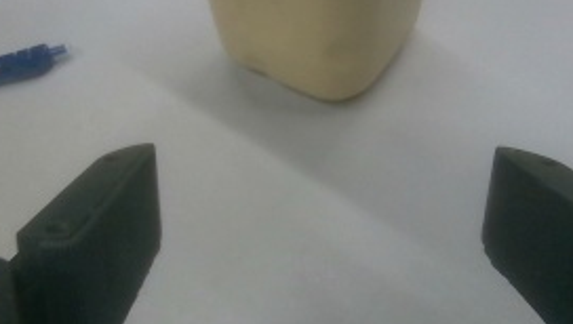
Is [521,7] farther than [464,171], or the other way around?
[521,7]

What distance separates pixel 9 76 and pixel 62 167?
0.238 feet

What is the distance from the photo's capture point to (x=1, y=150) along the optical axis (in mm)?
213

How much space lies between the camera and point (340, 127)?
0.689ft

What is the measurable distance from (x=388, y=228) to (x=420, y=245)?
0.013 meters

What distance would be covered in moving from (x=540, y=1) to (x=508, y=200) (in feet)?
0.696

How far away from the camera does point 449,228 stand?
0.588 feet

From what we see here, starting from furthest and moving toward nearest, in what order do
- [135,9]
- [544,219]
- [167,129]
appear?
1. [135,9]
2. [167,129]
3. [544,219]

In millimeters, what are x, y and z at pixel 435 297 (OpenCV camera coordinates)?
(53, 48, 165)

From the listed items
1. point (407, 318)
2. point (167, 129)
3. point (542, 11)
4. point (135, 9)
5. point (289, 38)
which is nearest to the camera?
point (407, 318)

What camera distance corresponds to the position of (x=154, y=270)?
0.176 metres

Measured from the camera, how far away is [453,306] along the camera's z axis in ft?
0.535

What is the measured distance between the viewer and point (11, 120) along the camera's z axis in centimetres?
22.4

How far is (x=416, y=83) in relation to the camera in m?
0.222

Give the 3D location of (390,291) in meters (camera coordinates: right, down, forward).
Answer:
(0.037, 0.046, 0.167)

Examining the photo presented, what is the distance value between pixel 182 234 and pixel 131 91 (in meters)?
0.088

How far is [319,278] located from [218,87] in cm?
10.9

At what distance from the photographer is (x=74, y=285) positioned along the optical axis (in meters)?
0.065

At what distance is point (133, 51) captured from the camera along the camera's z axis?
0.247 meters

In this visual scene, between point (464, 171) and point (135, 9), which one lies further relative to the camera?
point (135, 9)

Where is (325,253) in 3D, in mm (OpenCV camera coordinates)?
(15, 35, 177)

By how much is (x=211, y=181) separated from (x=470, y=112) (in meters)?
0.121
